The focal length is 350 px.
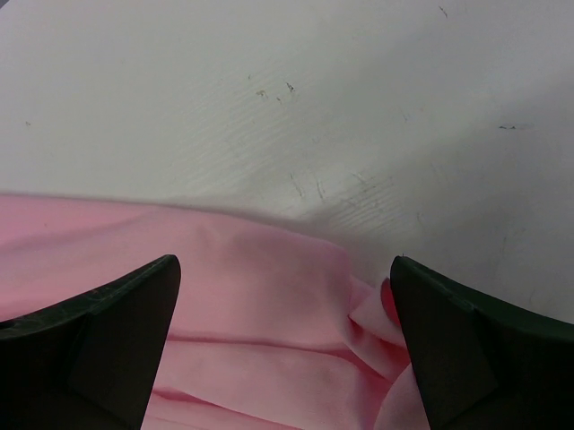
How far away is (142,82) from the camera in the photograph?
21.1 centimetres

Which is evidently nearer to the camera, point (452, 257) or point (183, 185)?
point (452, 257)

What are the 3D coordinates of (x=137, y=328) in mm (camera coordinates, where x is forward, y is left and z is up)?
(109, 46, -36)

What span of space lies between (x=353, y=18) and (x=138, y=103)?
0.434ft

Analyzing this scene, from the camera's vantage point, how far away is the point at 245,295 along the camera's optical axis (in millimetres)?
192

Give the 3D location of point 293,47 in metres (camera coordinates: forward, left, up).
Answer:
(0.180, -0.004, 0.085)

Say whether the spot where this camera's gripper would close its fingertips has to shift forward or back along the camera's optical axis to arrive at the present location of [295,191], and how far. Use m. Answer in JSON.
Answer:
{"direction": "forward", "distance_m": 0.032}

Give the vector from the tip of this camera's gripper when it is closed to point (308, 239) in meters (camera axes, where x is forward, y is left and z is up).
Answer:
(0.030, -0.015, 0.006)

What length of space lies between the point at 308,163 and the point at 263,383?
0.12m

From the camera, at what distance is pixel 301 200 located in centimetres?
18.0

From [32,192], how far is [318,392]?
228 mm

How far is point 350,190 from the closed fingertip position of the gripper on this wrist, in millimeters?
51

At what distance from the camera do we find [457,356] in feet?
0.29

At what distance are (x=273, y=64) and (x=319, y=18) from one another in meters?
0.03

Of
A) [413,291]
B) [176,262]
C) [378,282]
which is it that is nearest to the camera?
[413,291]

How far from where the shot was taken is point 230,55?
0.630 feet

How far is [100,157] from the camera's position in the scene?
0.22 metres

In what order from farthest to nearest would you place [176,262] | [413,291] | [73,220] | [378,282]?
[73,220]
[378,282]
[176,262]
[413,291]

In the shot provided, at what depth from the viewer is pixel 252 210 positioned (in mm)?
189

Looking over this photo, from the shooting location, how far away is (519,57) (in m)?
0.15

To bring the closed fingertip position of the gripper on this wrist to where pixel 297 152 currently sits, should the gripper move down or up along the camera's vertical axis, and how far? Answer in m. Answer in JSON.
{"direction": "up", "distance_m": 0.050}

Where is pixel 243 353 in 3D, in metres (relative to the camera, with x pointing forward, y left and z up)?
(0.191, 0.023, -0.076)

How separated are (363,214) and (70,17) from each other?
0.23m

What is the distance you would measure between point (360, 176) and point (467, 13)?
0.278 ft

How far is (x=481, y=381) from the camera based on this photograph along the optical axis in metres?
0.08

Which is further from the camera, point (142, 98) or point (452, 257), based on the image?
point (142, 98)
